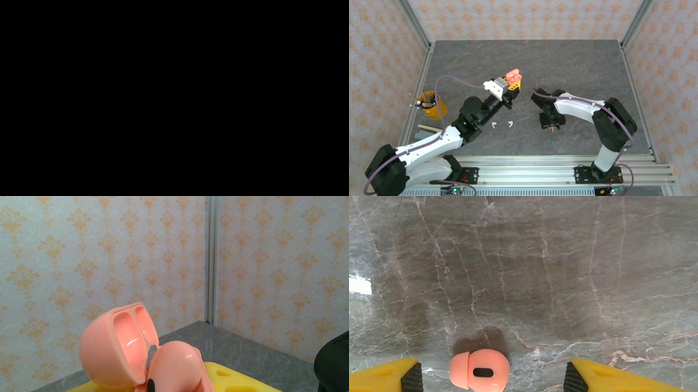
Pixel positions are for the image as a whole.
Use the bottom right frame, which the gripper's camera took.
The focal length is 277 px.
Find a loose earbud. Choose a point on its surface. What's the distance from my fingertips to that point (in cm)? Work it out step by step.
Where the fingertips would meet: pixel (493, 370), depth ≈ 9.3 cm
Loose earbud: pixel (479, 371), depth ≈ 9.5 cm
Forward = object depth − fingertip depth = 9.5 − 9.3 = 0.2 cm
Right of the fingertips ≈ -0.5 cm
Down from the fingertips ≈ 0.1 cm
Distance = √(forward² + right² + down²) = √(0.2² + (-0.5)² + 0.1²) = 0.5 cm
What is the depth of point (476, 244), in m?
0.088
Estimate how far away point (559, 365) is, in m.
0.111
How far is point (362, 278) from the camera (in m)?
0.089
